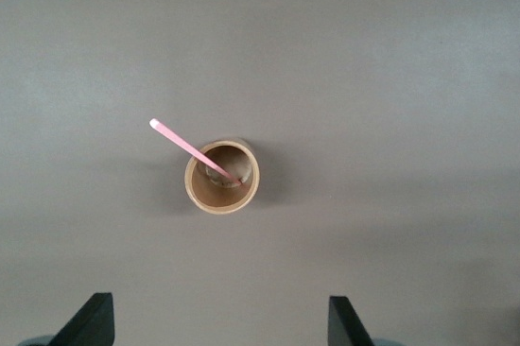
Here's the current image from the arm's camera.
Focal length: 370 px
- Is the target, the tan cup, left or right of where the fingers are?
- Left
- Compared with the jaws, is the pale-pink chopstick on the left or the right?
- Left
- How far forward along the approach axis does the pale-pink chopstick sit relative to the gripper's fingertips in centimetres?
- 25.9 centimetres
